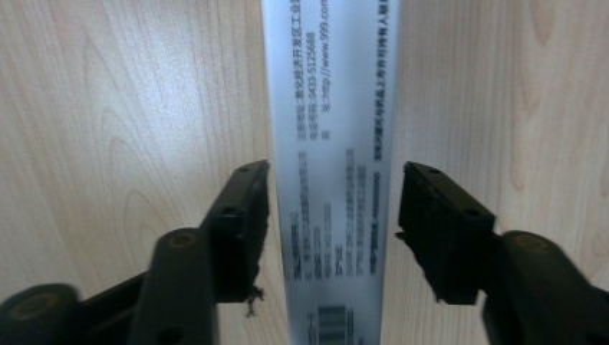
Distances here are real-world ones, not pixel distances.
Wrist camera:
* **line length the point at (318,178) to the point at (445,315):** 20.7 cm
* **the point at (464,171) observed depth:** 18.3 cm
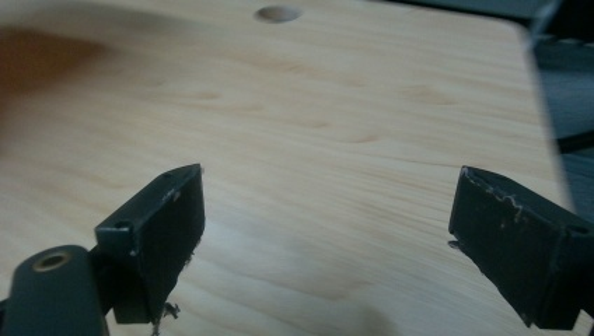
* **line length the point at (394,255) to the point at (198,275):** 9.0 cm
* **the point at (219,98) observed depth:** 22.3 cm
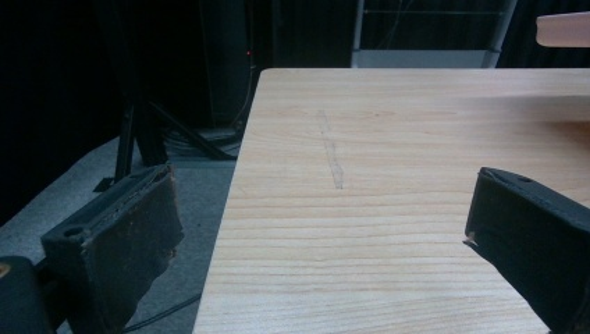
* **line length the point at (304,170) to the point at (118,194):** 17.4 cm
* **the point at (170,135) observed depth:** 130.1 cm
